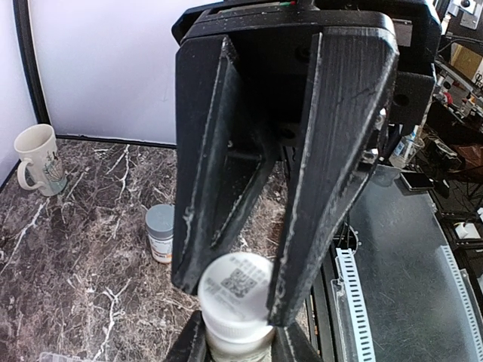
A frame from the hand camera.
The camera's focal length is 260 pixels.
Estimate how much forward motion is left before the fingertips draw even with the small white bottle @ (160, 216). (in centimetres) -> 25.9 cm
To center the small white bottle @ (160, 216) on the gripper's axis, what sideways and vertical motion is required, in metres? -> Left 0.116 m and down 0.113 m
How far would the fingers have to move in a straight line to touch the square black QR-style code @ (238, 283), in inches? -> 1.2 in
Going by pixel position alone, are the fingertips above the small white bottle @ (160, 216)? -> No
